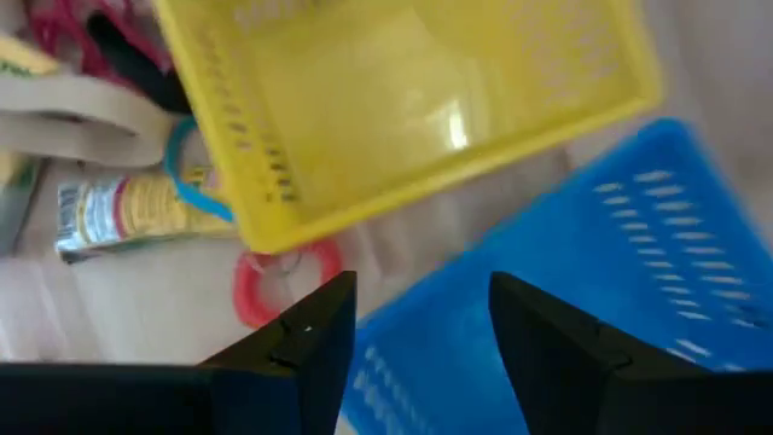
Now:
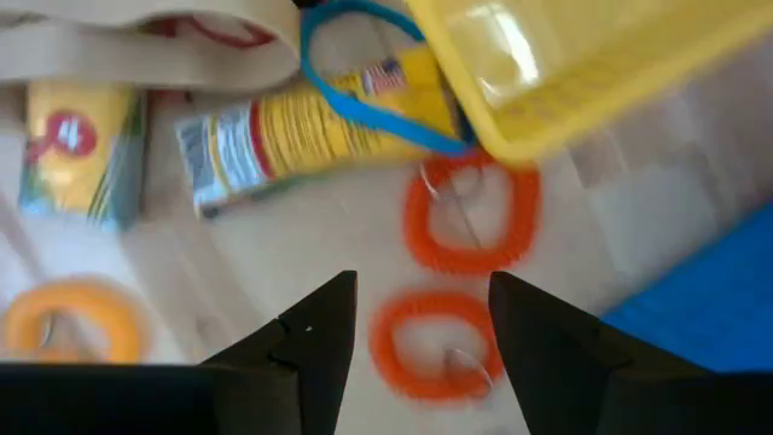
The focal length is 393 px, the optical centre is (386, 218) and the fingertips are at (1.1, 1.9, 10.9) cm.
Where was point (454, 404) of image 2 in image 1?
out of view
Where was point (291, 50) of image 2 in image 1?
[153, 148]
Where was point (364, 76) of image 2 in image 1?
[208, 173]
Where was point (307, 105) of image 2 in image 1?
[162, 188]
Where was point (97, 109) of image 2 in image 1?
out of view
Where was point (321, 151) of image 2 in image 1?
[165, 222]
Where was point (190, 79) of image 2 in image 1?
[73, 154]
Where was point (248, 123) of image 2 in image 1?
[114, 193]
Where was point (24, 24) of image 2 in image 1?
out of view
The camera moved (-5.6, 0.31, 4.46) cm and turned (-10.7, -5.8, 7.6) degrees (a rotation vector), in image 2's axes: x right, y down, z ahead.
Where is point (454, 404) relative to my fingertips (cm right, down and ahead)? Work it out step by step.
Match in image 1: out of view, so can't triangulate
Estimated depth ≈ 16.1 cm
Right of the camera = (x - centre x) · depth / focal length = (454 - 386) · 16.1 / 393 = 2.8 cm
Down from the camera = (y - centre y) · depth / focal length = (404 - 218) · 16.1 / 393 = 7.6 cm
Offset = (right, down, depth) - fingertips = (2.8, 7.6, 16.1) - (1.1, 1.9, 10.9) = (1.7, 5.7, 5.2) cm
Between the fingers? no
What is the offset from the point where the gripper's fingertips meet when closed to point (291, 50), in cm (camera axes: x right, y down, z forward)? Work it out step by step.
Match in image 1: (153, 148)
Lens distortion: small
With the camera's turn undone = (153, 148) rotated by (10.7, 5.8, -7.6) degrees = (183, 104)
Parallax in x = 183 - 291 = -108 px
Pixels from centre = 183 - 386 = -203 px
Depth = (focal length · move right - pixels from centre · move ahead) / parallax = (393 · (-5.6) - (-203) · 4.46) / (-108) = (-2200.8 - (-905.38)) / (-108) = -1295.42 / (-108) = 12.0 cm
Right of the camera = (x - centre x) · depth / focal length = (291 - 386) · 12.0 / 393 = -2.9 cm
Down from the camera = (y - centre y) · depth / focal length = (50 - 218) · 12.0 / 393 = -5.1 cm
Offset = (right, down, depth) - fingertips = (-2.9, -5.1, 12.0) - (1.1, 1.9, 10.9) = (-4.0, -7.0, 1.1) cm
Between the fingers? no
